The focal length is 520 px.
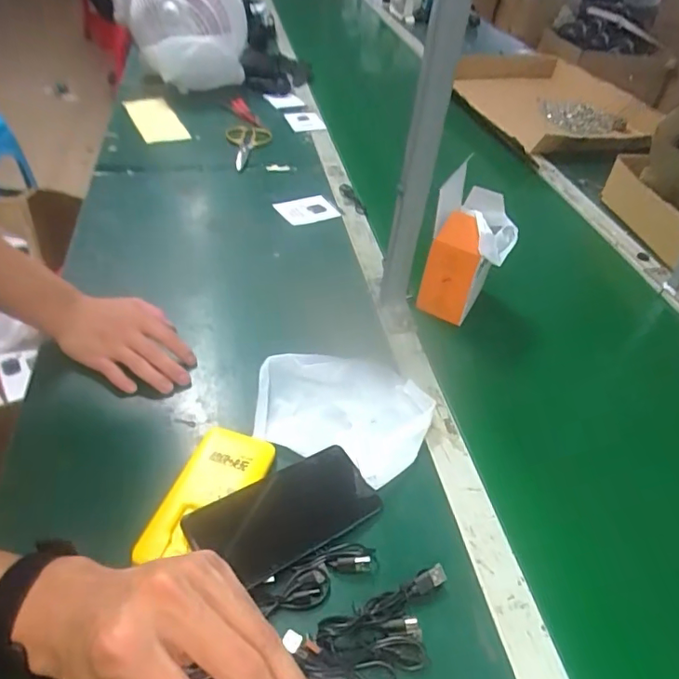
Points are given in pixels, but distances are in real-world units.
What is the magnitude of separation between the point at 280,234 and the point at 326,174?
0.176 metres

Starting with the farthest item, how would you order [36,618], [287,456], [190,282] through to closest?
[190,282]
[287,456]
[36,618]

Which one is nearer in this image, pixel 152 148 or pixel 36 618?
pixel 36 618

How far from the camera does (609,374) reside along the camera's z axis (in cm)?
74.8

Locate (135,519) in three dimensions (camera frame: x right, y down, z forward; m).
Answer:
(-0.175, 0.154, 0.447)

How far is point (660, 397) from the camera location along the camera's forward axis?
0.721 meters

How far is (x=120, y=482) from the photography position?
0.467 metres

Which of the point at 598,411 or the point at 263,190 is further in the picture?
the point at 263,190

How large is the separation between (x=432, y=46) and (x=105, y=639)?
483mm

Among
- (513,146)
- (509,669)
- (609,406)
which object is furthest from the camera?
(513,146)

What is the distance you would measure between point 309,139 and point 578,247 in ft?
1.651

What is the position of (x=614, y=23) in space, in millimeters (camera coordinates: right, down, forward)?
(1225, -1408, 2325)

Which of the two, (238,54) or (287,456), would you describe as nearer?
(287,456)

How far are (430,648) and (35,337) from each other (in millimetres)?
647

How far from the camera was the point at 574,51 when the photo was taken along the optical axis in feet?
6.872

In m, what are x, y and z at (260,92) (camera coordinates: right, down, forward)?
(-0.170, -0.534, 1.128)

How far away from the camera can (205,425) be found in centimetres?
50.8

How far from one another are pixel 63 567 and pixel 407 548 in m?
0.260

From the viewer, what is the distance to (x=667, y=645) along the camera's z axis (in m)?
0.666

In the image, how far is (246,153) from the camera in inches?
35.34

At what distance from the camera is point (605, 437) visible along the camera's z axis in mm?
746

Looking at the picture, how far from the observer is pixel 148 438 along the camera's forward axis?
19.53 inches

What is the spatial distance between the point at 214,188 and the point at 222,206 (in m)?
0.054
